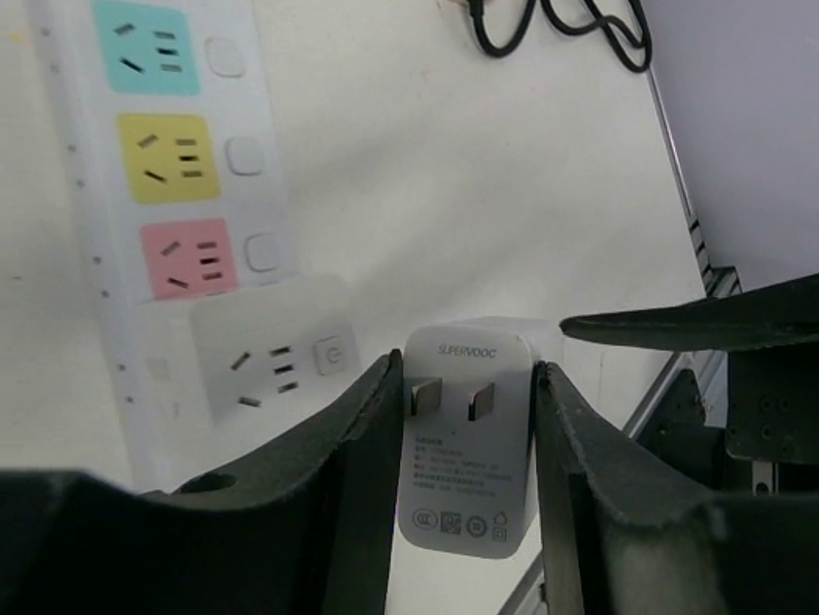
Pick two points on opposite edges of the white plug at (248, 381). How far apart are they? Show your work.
True size ≈ 7.4 cm
Edge pixels: (151, 397), (360, 363)
Size in pixels = √((360 - 151)² + (397 - 363)²) = 212 px
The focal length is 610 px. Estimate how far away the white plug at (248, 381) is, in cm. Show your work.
Distance = focal length · true size / size in pixels = 610 · 7.4 / 212 = 21.3 cm
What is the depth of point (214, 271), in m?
0.25
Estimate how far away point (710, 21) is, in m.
0.62
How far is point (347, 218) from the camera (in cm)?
33.6
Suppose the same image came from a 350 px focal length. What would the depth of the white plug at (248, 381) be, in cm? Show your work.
Distance = focal length · true size / size in pixels = 350 · 7.4 / 212 = 12.2 cm
